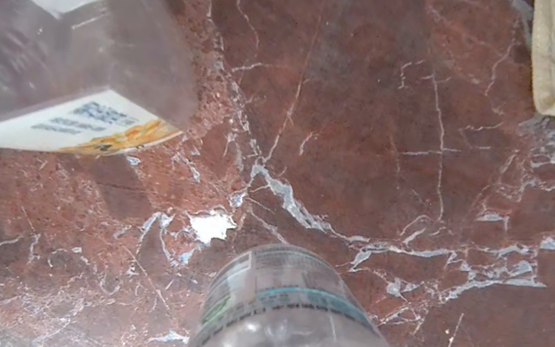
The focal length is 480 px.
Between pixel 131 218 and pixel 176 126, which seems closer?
pixel 176 126

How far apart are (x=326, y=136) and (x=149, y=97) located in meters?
0.103

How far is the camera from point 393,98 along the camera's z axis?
0.789 feet

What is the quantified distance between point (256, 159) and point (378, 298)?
0.293 feet

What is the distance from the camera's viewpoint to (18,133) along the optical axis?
0.422 feet

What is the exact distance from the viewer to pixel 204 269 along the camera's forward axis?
0.241 metres

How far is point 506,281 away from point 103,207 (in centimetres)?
20.6

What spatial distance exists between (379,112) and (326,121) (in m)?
0.026

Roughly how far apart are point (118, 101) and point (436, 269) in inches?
6.82

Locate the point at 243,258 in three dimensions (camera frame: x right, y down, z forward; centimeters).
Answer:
(-1.6, 3.9, 23.1)

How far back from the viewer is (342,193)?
9.47 inches

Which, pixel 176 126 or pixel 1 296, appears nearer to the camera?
pixel 176 126

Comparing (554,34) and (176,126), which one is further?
(554,34)

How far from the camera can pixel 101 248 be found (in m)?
0.241

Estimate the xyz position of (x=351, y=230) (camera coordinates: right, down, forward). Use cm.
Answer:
(3.8, 2.7, 24.1)

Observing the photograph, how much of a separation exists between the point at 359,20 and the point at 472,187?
0.308ft

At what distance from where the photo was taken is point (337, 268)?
24.0 cm

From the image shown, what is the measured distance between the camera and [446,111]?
24.0 centimetres

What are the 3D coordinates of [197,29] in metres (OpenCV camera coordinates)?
(-0.036, -0.060, 0.241)

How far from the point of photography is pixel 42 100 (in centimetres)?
11.4

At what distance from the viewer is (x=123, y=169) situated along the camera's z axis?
0.241 m
